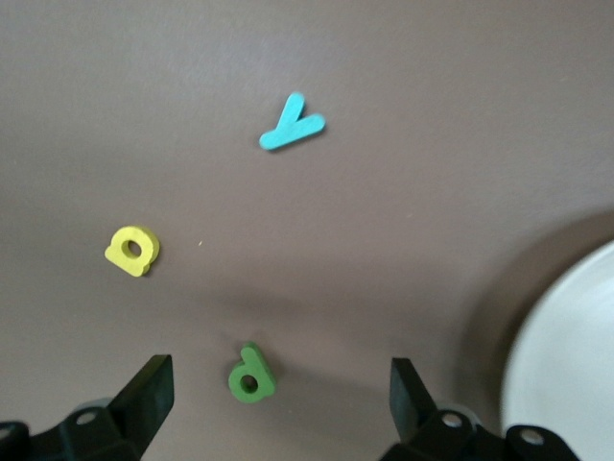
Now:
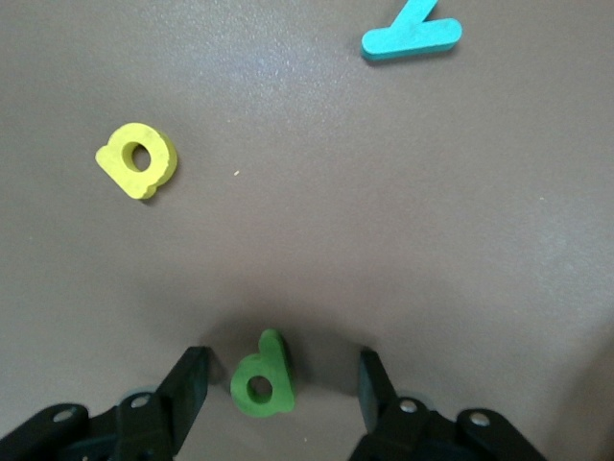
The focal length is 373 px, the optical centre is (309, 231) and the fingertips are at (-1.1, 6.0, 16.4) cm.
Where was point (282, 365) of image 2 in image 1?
[261, 367]
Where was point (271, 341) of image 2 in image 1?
[251, 352]
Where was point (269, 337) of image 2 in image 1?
[248, 350]
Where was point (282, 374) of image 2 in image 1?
[262, 372]
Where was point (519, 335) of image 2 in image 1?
[427, 302]
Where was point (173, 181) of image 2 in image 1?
[159, 259]
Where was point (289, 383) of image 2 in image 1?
[268, 377]
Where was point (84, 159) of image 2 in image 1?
[98, 257]
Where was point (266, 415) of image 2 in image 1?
[256, 400]
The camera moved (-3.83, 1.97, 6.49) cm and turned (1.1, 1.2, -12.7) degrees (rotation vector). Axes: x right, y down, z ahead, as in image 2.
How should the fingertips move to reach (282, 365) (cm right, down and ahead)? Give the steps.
In image 1: (261, 367)
Lens distortion: small
Without the rotation = (261, 367) rotated by (-1.1, -1.2, 12.7) degrees = (223, 361)
Shift in x = 223 − 282 = -59 px
Pixels from centre = 223 − 309 = -86 px
Depth = (focal length × move right − pixels from centre × move ahead) ÷ shift = (373 × (-3.83) − (-86) × 6.49) ÷ (-59) = (-1428.59 − (-558.14)) ÷ (-59) = -870.45 ÷ (-59) = 14.8 cm
Right of the camera = (x − centre x) × depth ÷ focal length = (282 − 309) × 14.8 ÷ 373 = -1.1 cm
Down from the camera = (y − centre y) × depth ÷ focal length = (365 − 231) × 14.8 ÷ 373 = 5.3 cm
From the fingertips = (right, down, depth) − fingertips = (-1.1, 5.3, 14.8) − (-1.1, 6.0, 16.4) = (0.0, -0.7, -1.6) cm
Between the fingers? yes
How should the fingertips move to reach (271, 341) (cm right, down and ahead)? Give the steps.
In image 1: (251, 352)
Lens distortion: small
Without the rotation = (251, 352) rotated by (-1.1, -1.2, 12.7) degrees = (216, 344)
Shift in x = 216 − 271 = -55 px
Pixels from centre = 216 − 309 = -93 px
Depth = (focal length × move right − pixels from centre × move ahead) ÷ shift = (373 × (-3.83) − (-93) × 6.49) ÷ (-55) = (-1428.59 − (-603.57)) ÷ (-55) = -825.02 ÷ (-55) = 15.0 cm
Right of the camera = (x − centre x) × depth ÷ focal length = (271 − 309) × 15.0 ÷ 373 = -1.5 cm
Down from the camera = (y − centre y) × depth ÷ focal length = (341 − 231) × 15.0 ÷ 373 = 4.4 cm
From the fingertips = (right, down, depth) − fingertips = (-1.5, 4.4, 15.0) − (-1.1, 6.0, 16.4) = (-0.4, -1.6, -1.4) cm
Between the fingers? maybe
